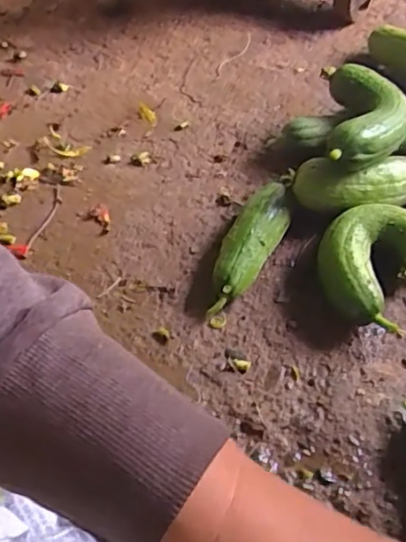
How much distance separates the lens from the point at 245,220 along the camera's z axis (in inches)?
24.48

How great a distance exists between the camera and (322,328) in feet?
1.946

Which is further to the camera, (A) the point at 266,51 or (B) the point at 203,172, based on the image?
(A) the point at 266,51

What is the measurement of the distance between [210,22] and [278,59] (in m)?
0.174

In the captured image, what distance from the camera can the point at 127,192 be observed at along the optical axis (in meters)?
0.724

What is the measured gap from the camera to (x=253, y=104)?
808 millimetres

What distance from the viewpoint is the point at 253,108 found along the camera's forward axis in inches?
31.70

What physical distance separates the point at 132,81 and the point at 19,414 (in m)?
0.730

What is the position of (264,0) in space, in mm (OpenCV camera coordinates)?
(109, -479, 998)

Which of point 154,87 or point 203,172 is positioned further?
point 154,87

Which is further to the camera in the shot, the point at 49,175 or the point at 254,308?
the point at 49,175

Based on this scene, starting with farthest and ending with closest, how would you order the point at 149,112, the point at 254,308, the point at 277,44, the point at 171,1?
the point at 171,1, the point at 277,44, the point at 149,112, the point at 254,308

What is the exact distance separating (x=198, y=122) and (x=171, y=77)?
0.109 m

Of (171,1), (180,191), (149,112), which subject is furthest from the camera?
(171,1)

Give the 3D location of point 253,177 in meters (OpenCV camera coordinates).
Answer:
(0.064, -0.118, 0.726)

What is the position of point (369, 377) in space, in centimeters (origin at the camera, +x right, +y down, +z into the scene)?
(16.2, 10.3, 56.7)

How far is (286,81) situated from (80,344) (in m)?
0.708

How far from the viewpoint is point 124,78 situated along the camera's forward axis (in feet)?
2.838

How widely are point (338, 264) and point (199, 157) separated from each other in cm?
26.2

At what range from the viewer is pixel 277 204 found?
646mm

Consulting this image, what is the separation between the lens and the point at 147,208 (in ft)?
2.314

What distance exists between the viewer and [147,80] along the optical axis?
85.2 cm

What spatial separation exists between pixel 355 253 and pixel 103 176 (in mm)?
338
